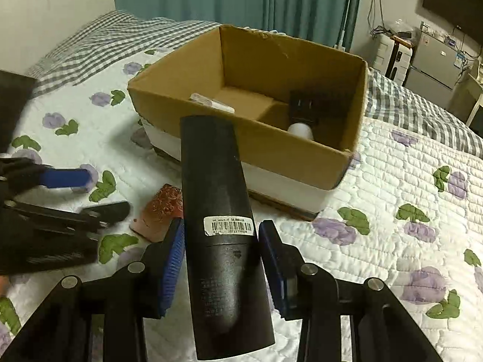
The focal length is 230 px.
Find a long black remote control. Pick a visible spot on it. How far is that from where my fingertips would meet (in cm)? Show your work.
Where the fingertips would meet: pixel (225, 228), depth ≈ 12.9 cm
Long black remote control: pixel (223, 223), depth ≈ 10.9 cm
Forward = object depth − fingertip depth = 10.9 − 12.9 = -2.0 cm
Right of the fingertips ≈ -0.1 cm
Down from the fingertips ≈ -0.8 cm
Total distance = √(forward² + right² + down²) = √((-2.0)² + (-0.1)² + (-0.8)²) = 2.2 cm
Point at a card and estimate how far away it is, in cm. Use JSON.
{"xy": [160, 209], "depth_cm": 24.3}
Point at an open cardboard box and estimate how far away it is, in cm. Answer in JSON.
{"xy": [297, 147], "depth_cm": 15.3}
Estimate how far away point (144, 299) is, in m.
0.06
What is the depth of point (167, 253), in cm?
8.6
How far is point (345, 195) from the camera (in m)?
0.24
